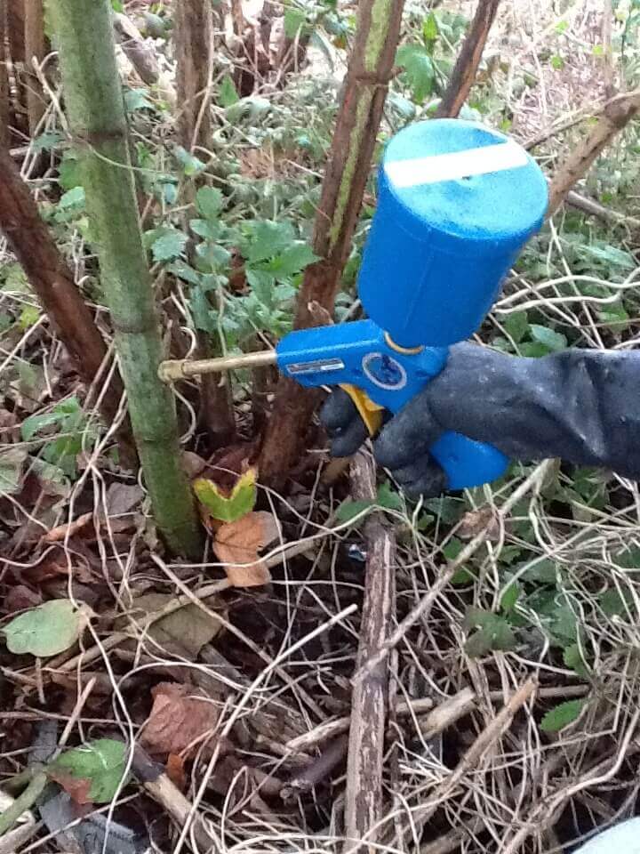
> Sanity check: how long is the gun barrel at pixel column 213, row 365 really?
8.9 cm.
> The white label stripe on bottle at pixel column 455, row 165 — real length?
8.5 cm.
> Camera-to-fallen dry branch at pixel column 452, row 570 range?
102.8 cm.
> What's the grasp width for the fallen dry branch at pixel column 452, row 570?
0.9 cm.
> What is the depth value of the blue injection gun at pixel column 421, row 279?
72.1 cm.
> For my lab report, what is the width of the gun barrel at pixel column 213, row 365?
1.1 cm.
